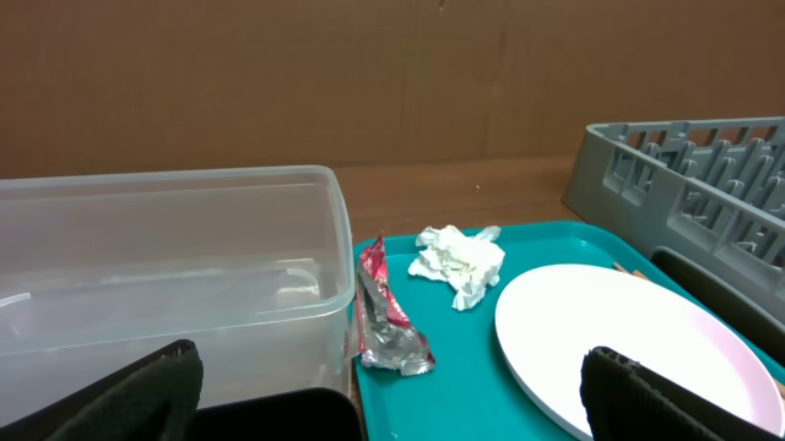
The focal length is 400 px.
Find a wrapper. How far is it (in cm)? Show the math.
Location: (382, 321)
Endpoints: (358, 269), (404, 375)
Size in pixels = √((404 − 358)² + (375 − 269)²) = 116 px
Actual size ≈ 9.2 cm
Distance = focal length × actual size ÷ size in pixels = 400 × 9.2 ÷ 116 = 31.7 cm
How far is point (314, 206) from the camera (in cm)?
36.1
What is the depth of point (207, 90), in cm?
52.3
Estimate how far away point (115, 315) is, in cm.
32.6
